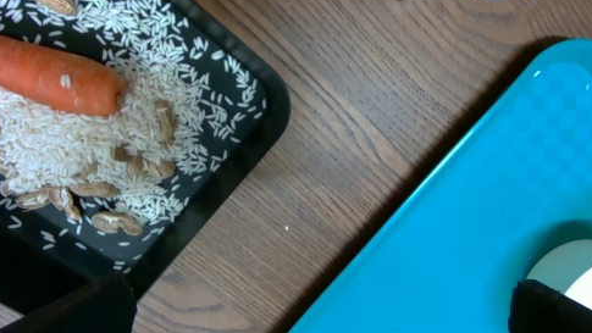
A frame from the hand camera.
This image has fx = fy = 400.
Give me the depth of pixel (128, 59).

About 23.1 cm

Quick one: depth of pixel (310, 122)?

About 25.7 cm

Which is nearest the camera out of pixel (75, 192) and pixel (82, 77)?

Pixel (82, 77)

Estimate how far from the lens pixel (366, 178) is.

About 27.1 cm

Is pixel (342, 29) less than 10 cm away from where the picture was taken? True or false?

False

